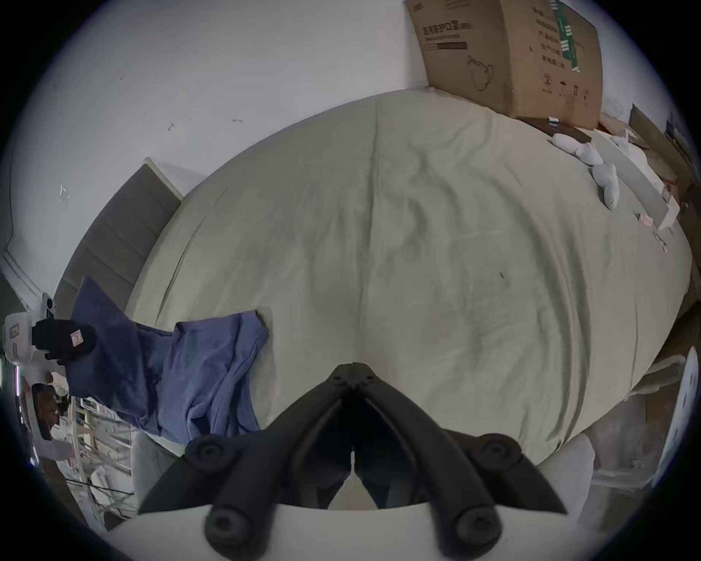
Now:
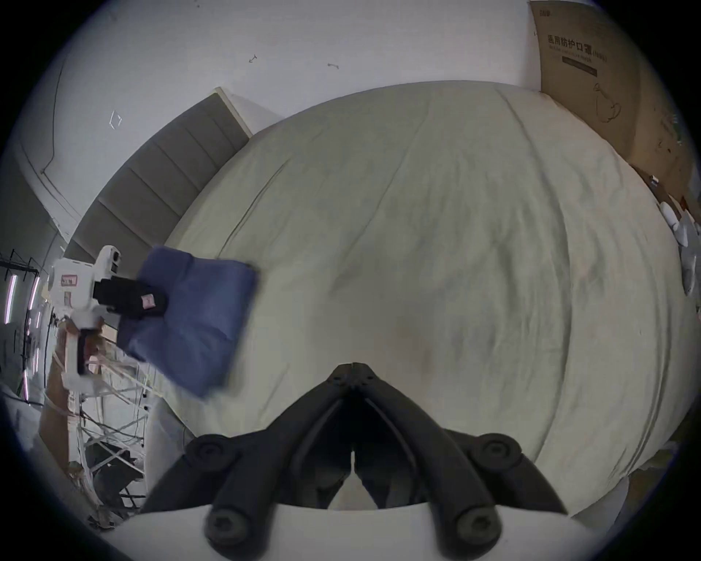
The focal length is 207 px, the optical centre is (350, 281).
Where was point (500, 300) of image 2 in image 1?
[302, 293]
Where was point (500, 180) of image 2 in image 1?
[328, 196]
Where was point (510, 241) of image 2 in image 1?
[319, 246]
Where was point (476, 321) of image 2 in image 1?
[285, 312]
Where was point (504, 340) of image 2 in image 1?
[304, 322]
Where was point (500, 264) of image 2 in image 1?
[307, 267]
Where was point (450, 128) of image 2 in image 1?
[309, 161]
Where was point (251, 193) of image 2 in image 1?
[177, 256]
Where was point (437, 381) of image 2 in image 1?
[262, 359]
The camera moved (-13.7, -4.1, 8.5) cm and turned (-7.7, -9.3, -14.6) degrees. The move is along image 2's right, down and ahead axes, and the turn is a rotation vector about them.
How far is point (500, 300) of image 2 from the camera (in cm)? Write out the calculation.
Same point in image 1: (302, 293)
Lens distortion: too large to triangulate
Depth by eye: about 14.2 cm
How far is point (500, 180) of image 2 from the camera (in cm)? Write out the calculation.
Same point in image 1: (328, 196)
Lens distortion: too large to triangulate
Depth by eye: about 19.8 cm
